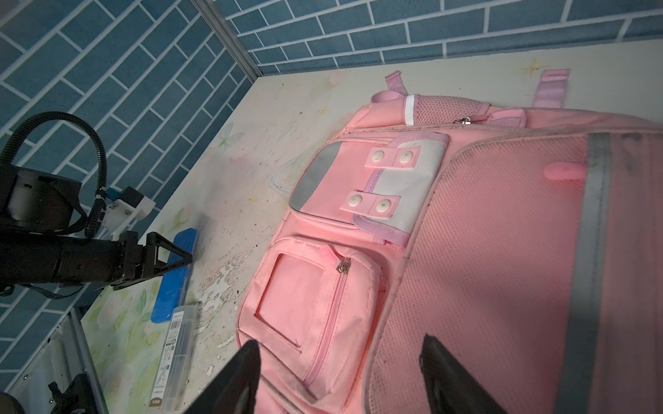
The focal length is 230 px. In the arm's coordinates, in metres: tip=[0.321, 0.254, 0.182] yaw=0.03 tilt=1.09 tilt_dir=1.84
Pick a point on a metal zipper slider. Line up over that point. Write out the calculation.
Metal zipper slider: at (344, 268)
Where the gripper would land: (382, 358)
Offset right in the picture ≈ -0.032 m
Offset up in the picture ≈ 0.067 m
Picture right, in the arm's axes = (cos(yaw), sin(yaw)) = (cos(0.03), sin(0.03)) = (1.000, 0.030)
Picture up, in the arm's axes = (-sin(yaw), cos(yaw)) = (-0.030, 1.000)
Move = offset right × picture right + offset up × picture up = -0.032 × (1.000, 0.030) + 0.067 × (-0.030, 1.000) = (-0.034, 0.066) m
Goal = tip + move = (0.321, 0.254) + (-0.034, 0.066) = (0.287, 0.320) m
Distance to move = √((-0.034)² + 0.066²) = 0.074 m
Lined up already (within 0.02 m)? 0.074 ≥ 0.02, so no
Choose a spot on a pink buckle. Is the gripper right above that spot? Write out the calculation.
Pink buckle: at (369, 204)
Where the gripper would land: (382, 358)
Offset right in the picture ≈ -0.004 m
Offset up in the picture ≈ 0.124 m
Picture right, in the arm's axes = (cos(yaw), sin(yaw)) = (cos(0.03), sin(0.03)) = (1.000, 0.030)
Picture up, in the arm's axes = (-sin(yaw), cos(yaw)) = (-0.030, 1.000)
Move = offset right × picture right + offset up × picture up = -0.004 × (1.000, 0.030) + 0.124 × (-0.030, 1.000) = (-0.008, 0.124) m
Goal = tip + move = (0.321, 0.254) + (-0.008, 0.124) = (0.313, 0.378) m
Distance to move = √((-0.008)² + 0.124²) = 0.124 m
Lined up (within 0.02 m)? 0.124 ≥ 0.02, so no
